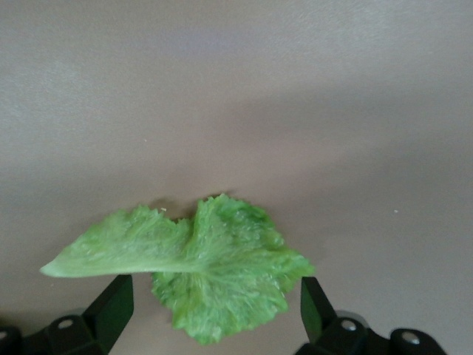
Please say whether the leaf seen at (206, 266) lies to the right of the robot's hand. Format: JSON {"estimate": false}
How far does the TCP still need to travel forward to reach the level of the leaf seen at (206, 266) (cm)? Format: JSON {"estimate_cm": 3.3}
